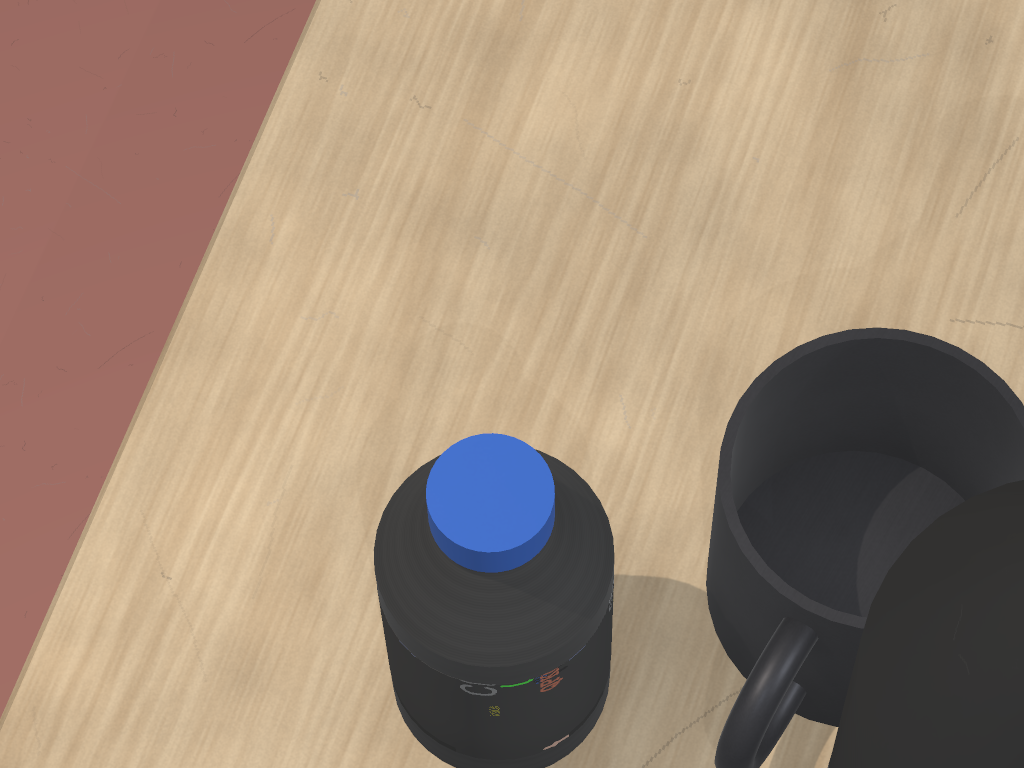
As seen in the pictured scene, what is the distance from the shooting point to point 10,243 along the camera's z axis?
168.1cm

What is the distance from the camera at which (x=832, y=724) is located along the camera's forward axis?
2.688 feet

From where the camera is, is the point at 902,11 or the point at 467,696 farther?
the point at 902,11

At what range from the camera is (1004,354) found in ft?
2.84

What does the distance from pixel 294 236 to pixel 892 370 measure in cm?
18.7

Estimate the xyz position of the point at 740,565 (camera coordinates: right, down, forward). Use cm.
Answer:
(5.7, 4.5, 76.8)

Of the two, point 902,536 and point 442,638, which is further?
point 902,536

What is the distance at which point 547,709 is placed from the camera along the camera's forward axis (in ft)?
2.54

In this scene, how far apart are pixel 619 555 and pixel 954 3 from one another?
0.20 m

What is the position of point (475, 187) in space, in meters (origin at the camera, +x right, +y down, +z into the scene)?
(-0.011, -0.057, 0.890)

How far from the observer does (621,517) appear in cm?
84.7

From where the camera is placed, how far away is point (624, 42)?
0.91 m

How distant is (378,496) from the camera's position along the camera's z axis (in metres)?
0.85

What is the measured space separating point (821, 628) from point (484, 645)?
8.7cm

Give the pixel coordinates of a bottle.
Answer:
(497, 604)

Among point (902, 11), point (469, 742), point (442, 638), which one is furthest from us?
point (902, 11)

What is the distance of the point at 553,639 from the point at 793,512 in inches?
5.05

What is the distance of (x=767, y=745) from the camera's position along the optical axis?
793 mm
